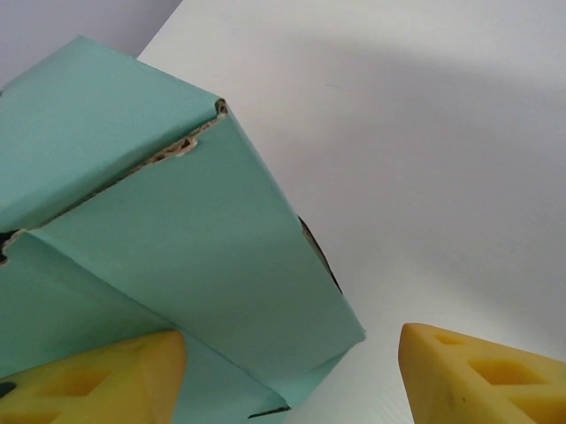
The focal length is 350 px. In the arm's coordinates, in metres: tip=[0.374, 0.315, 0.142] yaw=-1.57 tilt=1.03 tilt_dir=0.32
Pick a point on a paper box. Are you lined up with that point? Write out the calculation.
Paper box: pixel (148, 221)
Going straight down, the gripper lands at: (390, 369)
Gap right in the picture ≈ -0.006 m
Gap up in the picture ≈ 0.017 m
Picture right, in the arm's axes = (cos(yaw), sin(yaw)) = (cos(-1.57), sin(-1.57)) = (0.001, -1.000)
Picture up, in the arm's axes = (-sin(yaw), cos(yaw)) = (1.000, 0.001)
Move = gap right × picture right + gap up × picture up = -0.006 × (0.001, -1.000) + 0.017 × (1.000, 0.001) = (0.017, 0.006) m
Goal = tip + move = (0.374, 0.315) + (0.017, 0.006) = (0.391, 0.321) m
Length of the move = √(0.017² + 0.006²) = 0.018 m
Lined up (within 0.02 m)? 0.018 < 0.02, so yes
